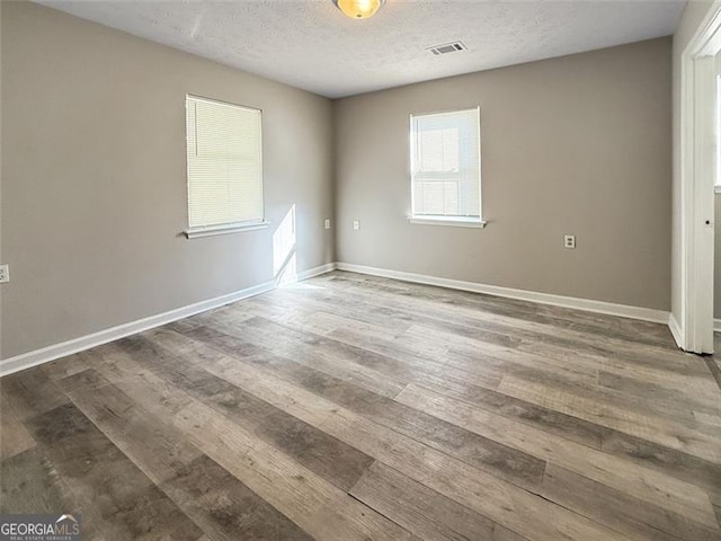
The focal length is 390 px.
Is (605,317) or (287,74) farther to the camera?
(287,74)

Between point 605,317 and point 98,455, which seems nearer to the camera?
point 98,455

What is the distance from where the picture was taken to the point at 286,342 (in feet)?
10.2

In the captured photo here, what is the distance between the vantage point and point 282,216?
4.79 metres

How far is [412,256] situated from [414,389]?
284cm

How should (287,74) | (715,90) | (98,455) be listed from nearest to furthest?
(98,455) → (715,90) → (287,74)

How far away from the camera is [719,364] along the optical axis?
2.55 m

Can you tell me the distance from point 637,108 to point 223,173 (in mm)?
3935

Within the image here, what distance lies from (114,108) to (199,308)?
189cm

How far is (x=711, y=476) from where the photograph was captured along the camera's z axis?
1.58m

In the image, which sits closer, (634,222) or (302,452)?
(302,452)

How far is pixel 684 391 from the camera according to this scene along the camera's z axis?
224cm

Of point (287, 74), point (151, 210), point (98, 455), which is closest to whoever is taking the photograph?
point (98, 455)

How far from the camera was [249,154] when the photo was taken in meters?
4.31

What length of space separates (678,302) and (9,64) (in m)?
5.05

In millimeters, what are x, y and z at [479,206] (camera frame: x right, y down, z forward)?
(1362, -729, 4418)

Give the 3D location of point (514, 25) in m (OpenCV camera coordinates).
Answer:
(1.20, -1.91, 3.00)

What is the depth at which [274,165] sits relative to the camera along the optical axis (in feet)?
15.1

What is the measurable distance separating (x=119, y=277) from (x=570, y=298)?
419 cm

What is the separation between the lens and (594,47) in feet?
11.4

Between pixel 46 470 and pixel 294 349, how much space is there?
61.1 inches

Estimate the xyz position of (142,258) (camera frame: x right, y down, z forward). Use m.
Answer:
(-1.90, -0.10, 3.37)

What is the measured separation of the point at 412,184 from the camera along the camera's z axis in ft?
16.1
